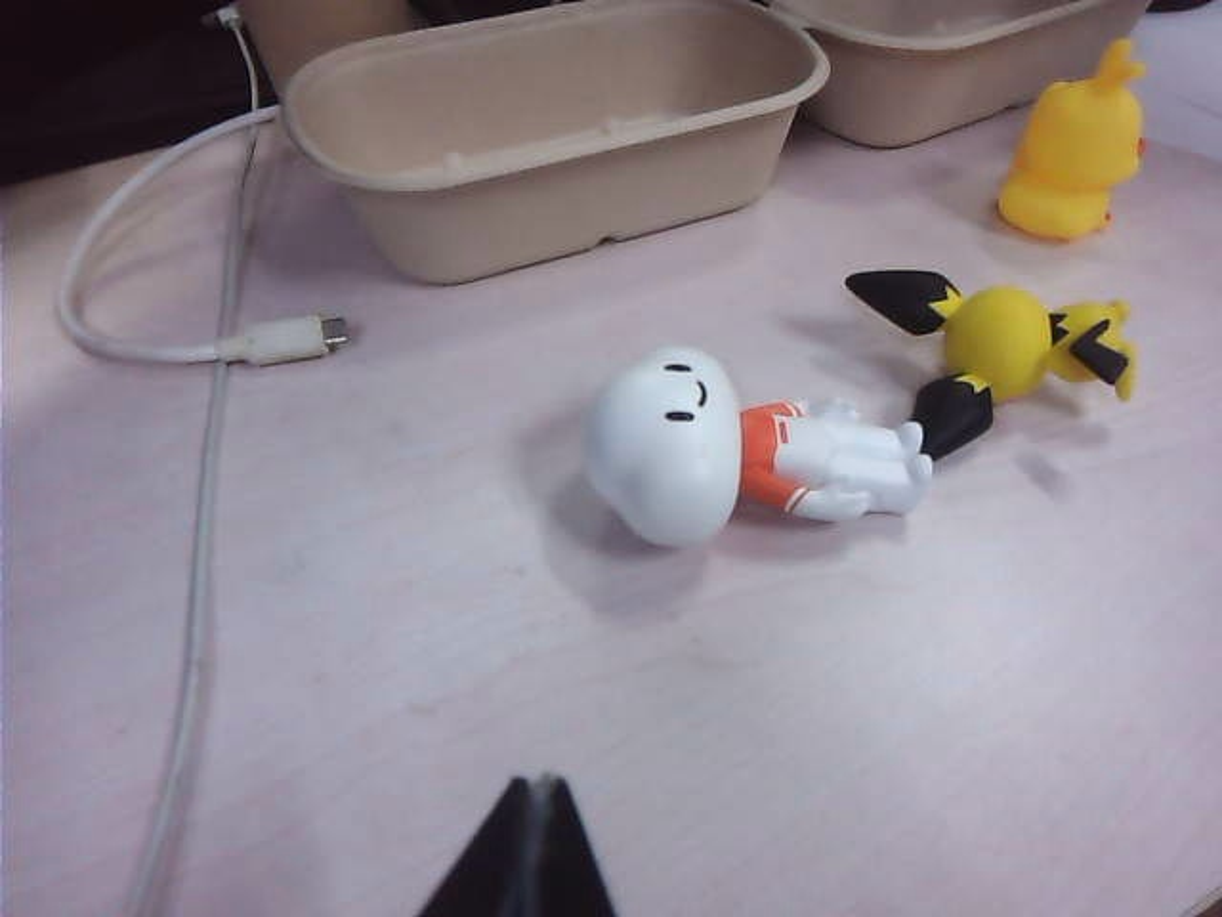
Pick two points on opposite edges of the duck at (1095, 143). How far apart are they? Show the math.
Physical size: about 3.8 cm
Endpoints: (1030, 116), (1138, 162)
Apparent size = sqrt((1138 - 1030)^2 + (162 - 116)^2) = 117 px
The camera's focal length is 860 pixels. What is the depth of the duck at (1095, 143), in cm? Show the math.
Depth = focal length * physical size / apparent size = 860 * 3.8 / 117 = 27.9 cm
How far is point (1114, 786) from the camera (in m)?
0.177
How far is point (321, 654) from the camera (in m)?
0.202
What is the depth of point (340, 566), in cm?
21.9
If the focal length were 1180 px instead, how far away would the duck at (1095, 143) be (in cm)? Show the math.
Depth = focal length * physical size / apparent size = 1180 * 3.8 / 117 = 38.3 cm
